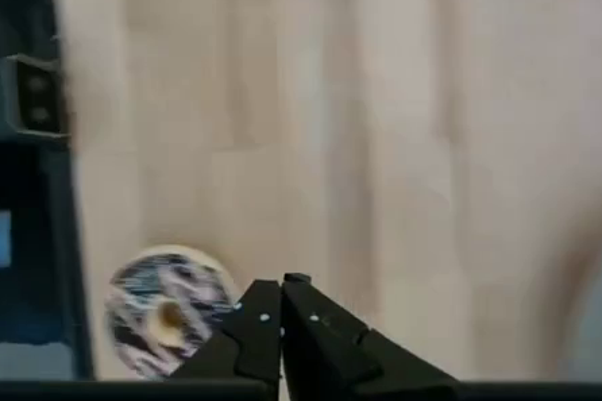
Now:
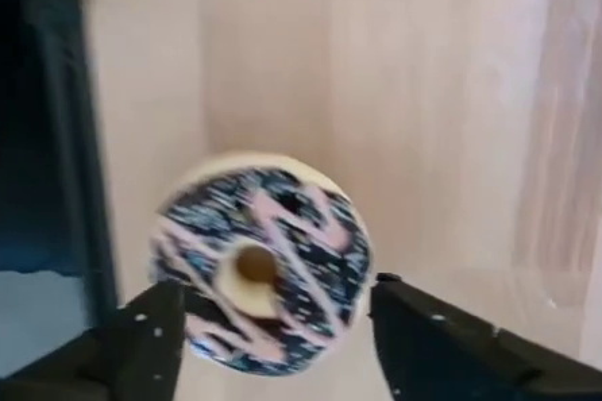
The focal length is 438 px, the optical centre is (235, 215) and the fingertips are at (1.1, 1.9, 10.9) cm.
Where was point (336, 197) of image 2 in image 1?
[211, 270]
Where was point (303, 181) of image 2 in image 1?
[190, 261]
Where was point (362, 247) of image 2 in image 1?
[225, 299]
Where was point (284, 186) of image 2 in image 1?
[180, 264]
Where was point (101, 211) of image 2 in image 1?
[81, 285]
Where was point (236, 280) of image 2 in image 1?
[156, 322]
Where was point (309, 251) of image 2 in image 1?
[195, 303]
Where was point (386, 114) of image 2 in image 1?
[246, 220]
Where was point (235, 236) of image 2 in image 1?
[154, 295]
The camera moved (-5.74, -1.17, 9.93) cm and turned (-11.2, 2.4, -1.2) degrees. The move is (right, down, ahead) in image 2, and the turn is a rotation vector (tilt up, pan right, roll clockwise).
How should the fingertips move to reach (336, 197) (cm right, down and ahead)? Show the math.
Match in image 1: (211, 270)
Lens distortion: small
With the camera's turn undone = (211, 270) rotated by (11.2, -2.4, 1.2) degrees = (192, 183)
Shift in x = 192 − 336 = -144 px
Pixels from centre = 192 − 235 = -43 px
Depth = (focal length × move right − pixels from centre × move ahead) ÷ shift = (438 × (-5.74) − (-43) × 9.93) ÷ (-144) = (-2514.12 − (-426.99)) ÷ (-144) = -2087.13 ÷ (-144) = 14.5 cm
Right of the camera = (x − centre x) × depth ÷ focal length = (336 − 235) × 14.5 ÷ 438 = 3.3 cm
Down from the camera = (y − centre y) × depth ÷ focal length = (197 − 215) × 14.5 ÷ 438 = -0.6 cm
From the fingertips = (right, down, depth) − fingertips = (3.3, -0.6, 14.5) − (1.1, 1.9, 10.9) = (2.2, -2.5, 3.6) cm
Between the fingers? no
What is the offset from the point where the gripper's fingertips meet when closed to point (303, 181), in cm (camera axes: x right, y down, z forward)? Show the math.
Match in image 1: (190, 261)
Lens distortion: small
With the camera's turn undone = (190, 261) rotated by (11.2, -2.4, 1.2) degrees = (171, 174)
Shift in x = 171 − 303 = -132 px
Pixels from centre = 171 − 235 = -64 px
Depth = (focal length × move right − pixels from centre × move ahead) ÷ shift = (438 × (-5.74) − (-64) × 9.93) ÷ (-132) = (-2514.12 − (-635.52)) ÷ (-132) = -1878.6 ÷ (-132) = 14.2 cm
Right of the camera = (x − centre x) × depth ÷ focal length = (303 − 235) × 14.2 ÷ 438 = 2.2 cm
Down from the camera = (y − centre y) × depth ÷ focal length = (181 − 215) × 14.2 ÷ 438 = -1.1 cm
From the fingertips = (right, down, depth) − fingertips = (2.2, -1.1, 14.2) − (1.1, 1.9, 10.9) = (1.1, -3.0, 3.3) cm
Between the fingers? no
